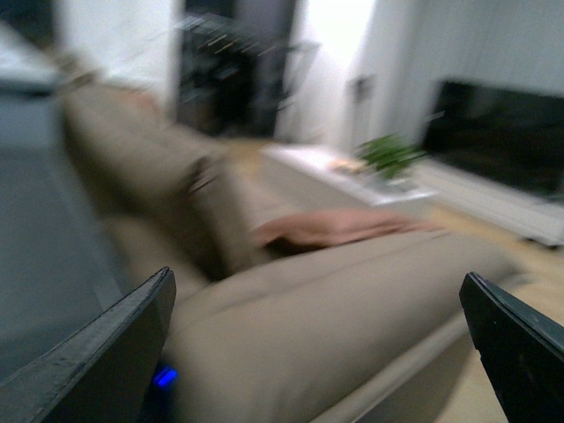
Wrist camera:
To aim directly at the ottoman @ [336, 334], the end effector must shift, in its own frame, down.
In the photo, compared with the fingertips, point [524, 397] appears lower.
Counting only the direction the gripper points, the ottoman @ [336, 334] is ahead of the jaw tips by 23.5 cm.
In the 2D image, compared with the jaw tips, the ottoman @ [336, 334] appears lower.
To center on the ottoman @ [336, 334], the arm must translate right.
